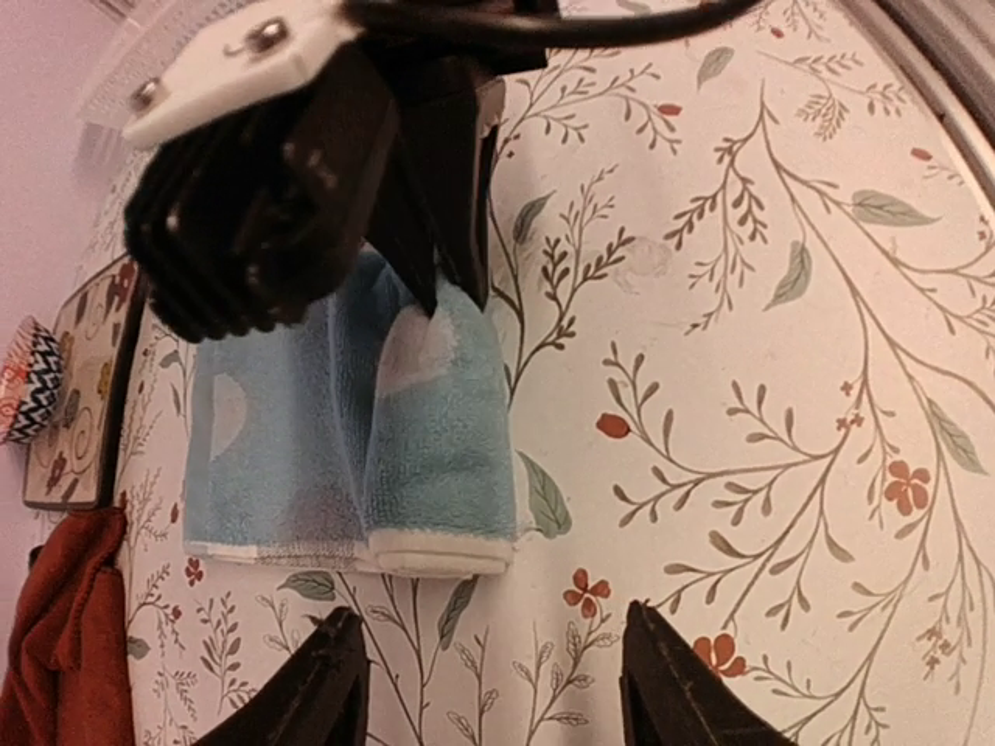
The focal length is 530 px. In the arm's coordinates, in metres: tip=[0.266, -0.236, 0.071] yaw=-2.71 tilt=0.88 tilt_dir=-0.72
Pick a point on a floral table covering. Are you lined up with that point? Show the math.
Floral table covering: at (743, 240)
Spot straight below the gripper: (593, 598)
Gap right in the picture: about 0.061 m
Gap up in the picture: about 0.113 m
Picture right, in the arm's axes = (cos(yaw), sin(yaw)) = (cos(-2.71), sin(-2.71)) = (-0.908, -0.418)
Picture up, in the arm's axes = (-sin(yaw), cos(yaw)) = (0.418, -0.908)
Move = gap right * picture right + gap up * picture up = 0.061 * (-0.908, -0.418) + 0.113 * (0.418, -0.908) = (-0.008, -0.128) m
Goal = tip + move = (0.266, -0.236) + (-0.008, -0.128) = (0.258, -0.364) m
Length of the move = sqrt((-0.008)^2 + (-0.128)^2) = 0.128 m
Lined up (within 0.02 m)? 0.128 >= 0.02, so no
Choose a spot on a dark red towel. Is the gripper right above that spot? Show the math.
Dark red towel: at (81, 597)
Spot straight below the gripper: (593, 598)
Gap right in the picture: about -0.317 m
Gap up in the picture: about -0.041 m
Picture right, in the arm's axes = (cos(yaw), sin(yaw)) = (cos(-2.71), sin(-2.71)) = (-0.908, -0.418)
Picture up, in the arm's axes = (-sin(yaw), cos(yaw)) = (0.418, -0.908)
Move = gap right * picture right + gap up * picture up = -0.317 * (-0.908, -0.418) + (-0.041) * (0.418, -0.908) = (0.271, 0.170) m
Goal = tip + move = (0.266, -0.236) + (0.271, 0.170) = (0.537, -0.066) m
Length of the move = sqrt(0.271^2 + 0.170^2) = 0.320 m
Lined up (within 0.02 m)? 0.320 >= 0.02, so no
